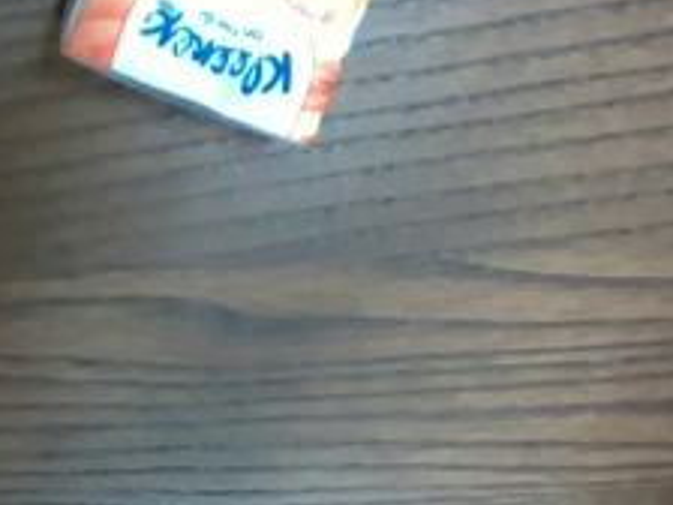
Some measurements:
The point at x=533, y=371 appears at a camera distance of 0.24 m.
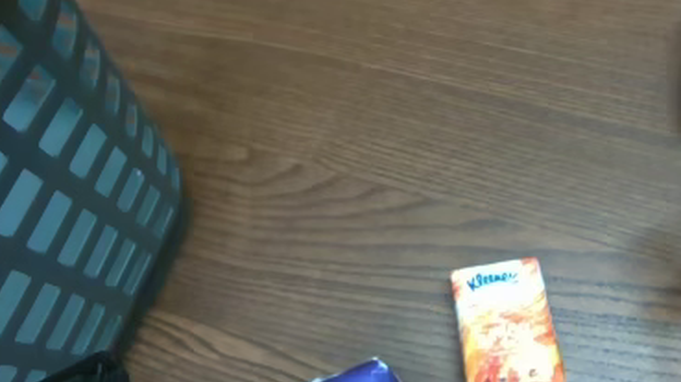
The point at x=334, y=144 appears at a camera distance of 0.43 m.
